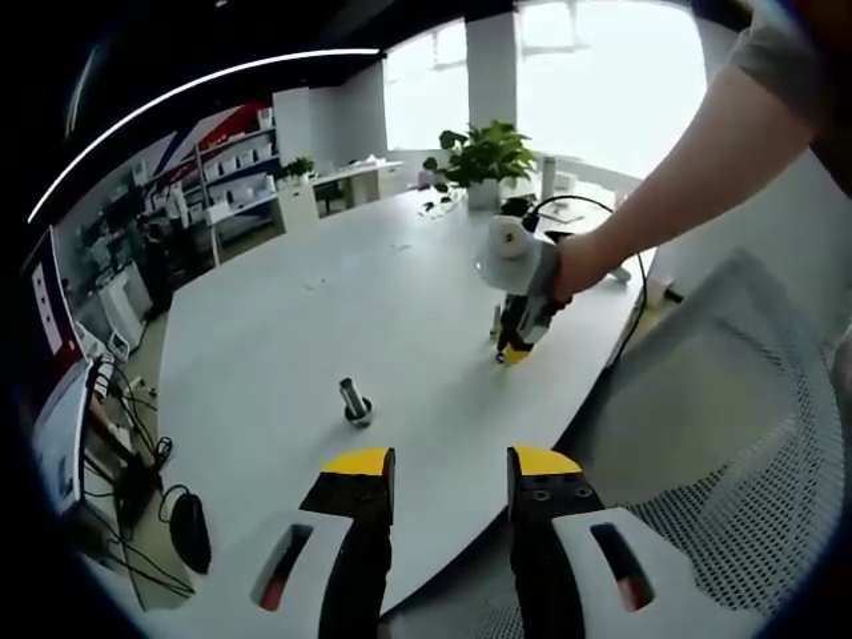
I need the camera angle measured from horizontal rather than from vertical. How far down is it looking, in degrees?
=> 37
